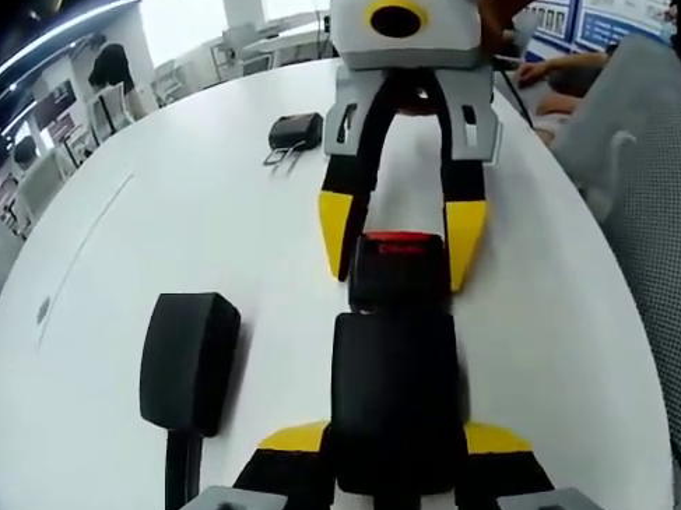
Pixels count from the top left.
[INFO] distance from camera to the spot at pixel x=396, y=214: 0.200 m
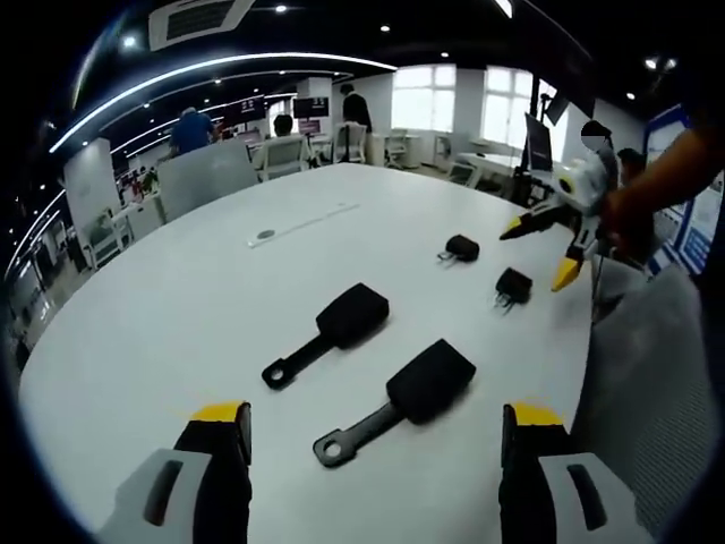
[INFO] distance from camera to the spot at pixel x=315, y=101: 2.779 m
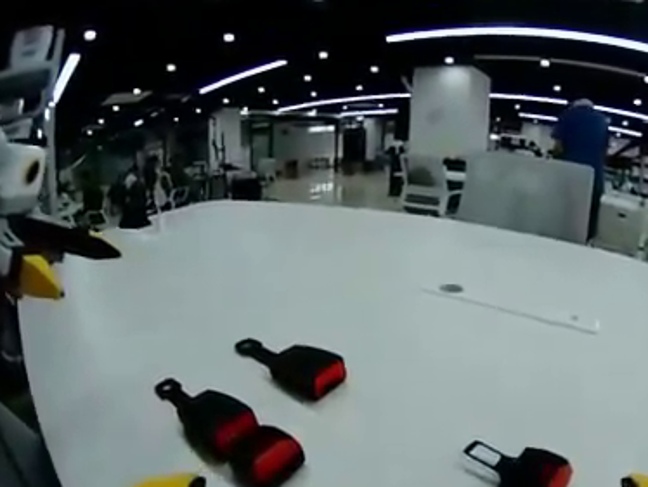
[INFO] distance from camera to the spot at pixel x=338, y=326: 0.482 m
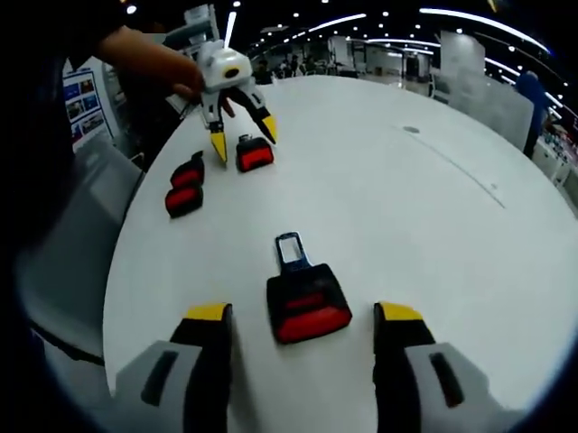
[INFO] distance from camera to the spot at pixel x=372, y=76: 4.261 m
